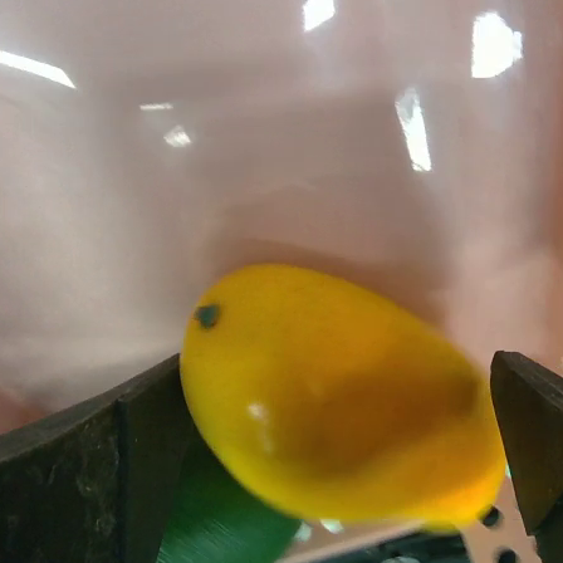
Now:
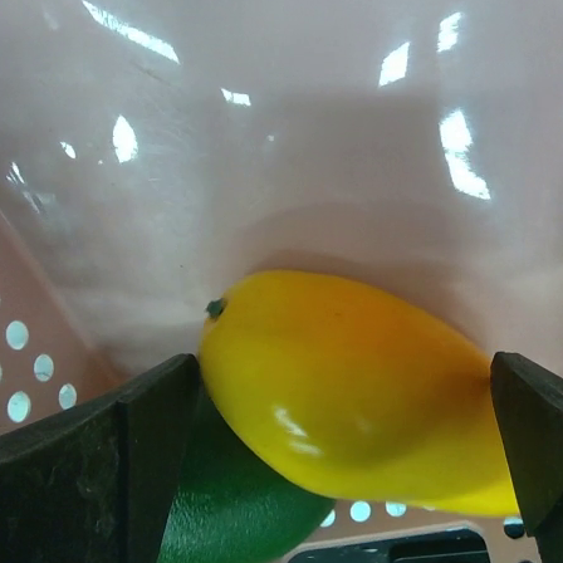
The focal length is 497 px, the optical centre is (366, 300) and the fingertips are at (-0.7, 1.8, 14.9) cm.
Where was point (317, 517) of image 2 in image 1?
[287, 537]
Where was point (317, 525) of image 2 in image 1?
[290, 544]
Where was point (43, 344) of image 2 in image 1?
out of view
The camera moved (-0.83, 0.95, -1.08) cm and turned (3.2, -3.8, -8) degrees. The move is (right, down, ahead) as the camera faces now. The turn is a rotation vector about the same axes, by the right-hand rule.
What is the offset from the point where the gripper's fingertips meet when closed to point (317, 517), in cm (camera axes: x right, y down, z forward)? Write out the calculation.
Same point in image 1: (287, 537)
Lens distortion: small
Without the rotation = (287, 537) rotated by (-3.2, 3.8, 8) degrees = (284, 558)
Disparity in y = 558 − 517 = 41 px
Pixels from centre = 558 − 300 = 258 px
Depth = (focal length × move down − pixels from centre × move ahead) / disparity = (497 × 0.95 − 258 × (-1.08)) / 41 = (472.15 − (-278.64)) / 41 = 750.79 / 41 = 18.3 cm
Right of the camera = (x − centre x) × depth / focal length = (317 − 366) × 18.3 / 497 = -1.8 cm
Down from the camera = (y − centre y) × depth / focal length = (517 − 300) × 18.3 / 497 = 8.0 cm
Offset = (right, down, depth) − fingertips = (-1.8, 8.0, 18.3) − (-0.7, 1.8, 14.9) = (-1.1, 6.2, 3.4) cm
If I closed now, would that point be between the fingertips? no
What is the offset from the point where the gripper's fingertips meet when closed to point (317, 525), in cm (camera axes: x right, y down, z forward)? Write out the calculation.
Same point in image 1: (290, 544)
Lens distortion: small
Without the rotation = (290, 544) rotated by (-3.2, 3.8, 8) degrees = (286, 566)
Disparity in y = 566 − 525 = 41 px
Pixels from centre = 566 − 300 = 266 px
Depth = (focal length × move down − pixels from centre × move ahead) / disparity = (497 × 0.95 − 266 × (-1.08)) / 41 = (472.15 − (-287.28)) / 41 = 759.43 / 41 = 18.5 cm
Right of the camera = (x − centre x) × depth / focal length = (317 − 366) × 18.5 / 497 = -1.8 cm
Down from the camera = (y − centre y) × depth / focal length = (525 − 300) × 18.5 / 497 = 8.4 cm
Offset = (right, down, depth) − fingertips = (-1.8, 8.4, 18.5) − (-0.7, 1.8, 14.9) = (-1.1, 6.6, 3.6) cm
If I closed now, would that point be between the fingertips? no
